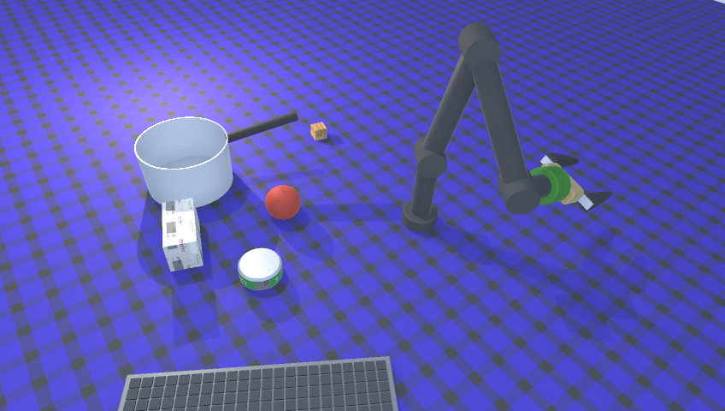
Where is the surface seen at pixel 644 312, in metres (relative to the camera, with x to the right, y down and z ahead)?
(0.551, 0.208, 0.955)

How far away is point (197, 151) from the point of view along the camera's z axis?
1228 mm

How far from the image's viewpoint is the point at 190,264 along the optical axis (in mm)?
969

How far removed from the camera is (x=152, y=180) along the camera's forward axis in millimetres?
1056

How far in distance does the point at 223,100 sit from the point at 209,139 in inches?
11.24

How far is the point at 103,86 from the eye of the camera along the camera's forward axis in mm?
1461

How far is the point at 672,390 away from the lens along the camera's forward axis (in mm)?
838

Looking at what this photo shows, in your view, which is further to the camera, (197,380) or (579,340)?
(579,340)

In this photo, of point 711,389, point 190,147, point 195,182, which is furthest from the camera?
point 190,147

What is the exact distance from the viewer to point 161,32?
5.729 feet

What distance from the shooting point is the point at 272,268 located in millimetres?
943

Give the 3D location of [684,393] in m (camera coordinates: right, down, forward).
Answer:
(0.550, 0.321, 0.834)

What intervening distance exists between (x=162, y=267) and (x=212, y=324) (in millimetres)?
182

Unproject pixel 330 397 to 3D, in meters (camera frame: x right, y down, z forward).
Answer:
(-0.051, 0.307, 0.780)

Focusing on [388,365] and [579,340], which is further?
[579,340]

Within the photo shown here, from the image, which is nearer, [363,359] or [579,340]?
[363,359]

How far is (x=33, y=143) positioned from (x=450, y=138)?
41.49 inches

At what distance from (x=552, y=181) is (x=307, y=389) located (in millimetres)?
560

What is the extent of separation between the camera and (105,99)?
141.0cm

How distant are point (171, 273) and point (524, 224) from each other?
0.770m

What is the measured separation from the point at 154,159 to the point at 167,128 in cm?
8.3

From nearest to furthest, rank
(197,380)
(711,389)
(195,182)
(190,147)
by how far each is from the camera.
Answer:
(197,380), (711,389), (195,182), (190,147)

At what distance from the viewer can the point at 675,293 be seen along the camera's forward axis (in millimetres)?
993
